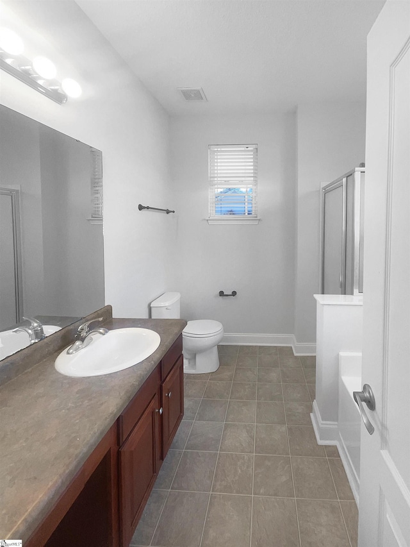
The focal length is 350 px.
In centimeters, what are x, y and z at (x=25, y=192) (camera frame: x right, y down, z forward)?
(-74, -34, 146)

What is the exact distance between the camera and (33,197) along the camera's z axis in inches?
59.9

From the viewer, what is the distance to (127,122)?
8.77ft

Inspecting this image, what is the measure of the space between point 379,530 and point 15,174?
1.63 metres

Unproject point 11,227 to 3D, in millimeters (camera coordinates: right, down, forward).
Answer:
(-761, -179, 1394)

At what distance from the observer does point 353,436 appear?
188 centimetres

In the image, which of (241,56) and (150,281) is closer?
(241,56)

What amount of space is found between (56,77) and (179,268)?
8.45 feet

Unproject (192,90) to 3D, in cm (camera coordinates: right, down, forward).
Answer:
(-11, -166, 321)

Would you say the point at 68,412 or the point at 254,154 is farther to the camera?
the point at 254,154

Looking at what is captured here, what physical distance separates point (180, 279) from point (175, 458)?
2257 millimetres

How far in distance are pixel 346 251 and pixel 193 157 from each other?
2116 mm

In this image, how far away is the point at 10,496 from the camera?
74 centimetres

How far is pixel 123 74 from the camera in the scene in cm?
258

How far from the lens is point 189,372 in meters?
3.38

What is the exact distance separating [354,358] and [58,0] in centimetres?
252

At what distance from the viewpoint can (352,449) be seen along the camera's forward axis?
1.90 meters

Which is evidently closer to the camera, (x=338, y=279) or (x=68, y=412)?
(x=68, y=412)

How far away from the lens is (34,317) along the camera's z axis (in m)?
1.53

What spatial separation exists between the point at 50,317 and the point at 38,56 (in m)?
1.19

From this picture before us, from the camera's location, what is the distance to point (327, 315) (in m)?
2.21

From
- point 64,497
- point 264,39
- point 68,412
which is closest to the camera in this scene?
point 64,497

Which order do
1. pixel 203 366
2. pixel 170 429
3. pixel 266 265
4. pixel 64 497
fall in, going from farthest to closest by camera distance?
pixel 266 265, pixel 203 366, pixel 170 429, pixel 64 497
